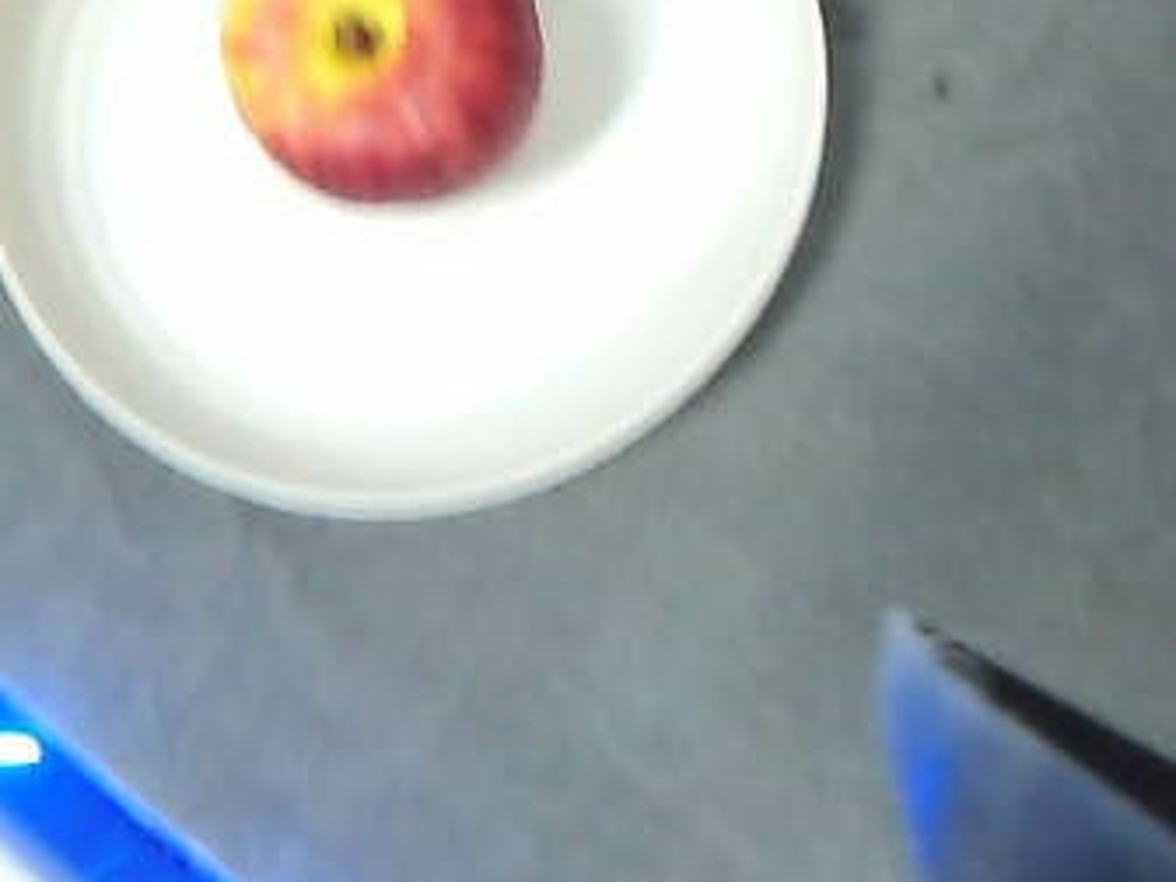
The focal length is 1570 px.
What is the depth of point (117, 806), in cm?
37.7
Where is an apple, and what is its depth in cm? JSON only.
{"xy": [383, 40], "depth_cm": 33.4}
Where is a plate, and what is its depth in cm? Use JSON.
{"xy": [320, 355], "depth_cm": 37.8}
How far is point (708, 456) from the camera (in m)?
0.372
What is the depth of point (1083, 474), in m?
0.361
